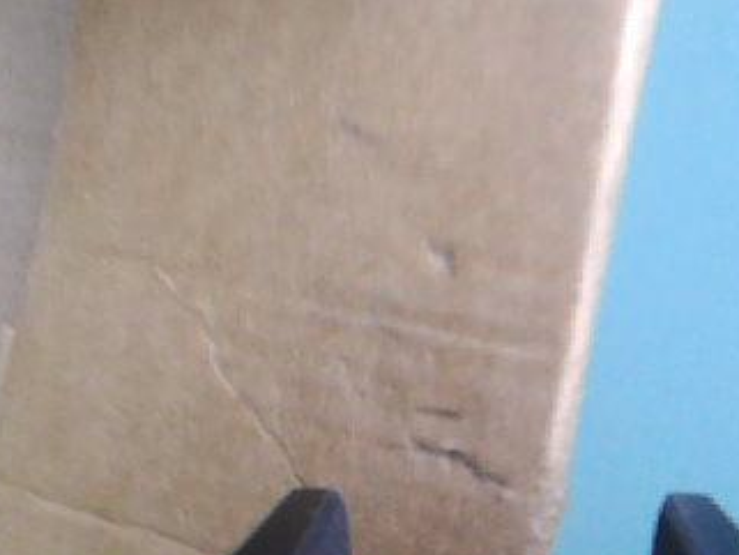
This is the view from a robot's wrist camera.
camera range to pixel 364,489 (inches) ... 6.1
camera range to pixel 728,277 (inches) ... 10.0
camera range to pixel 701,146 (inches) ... 9.9
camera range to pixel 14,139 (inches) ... 9.2
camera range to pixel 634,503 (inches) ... 10.0
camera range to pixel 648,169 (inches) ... 9.9
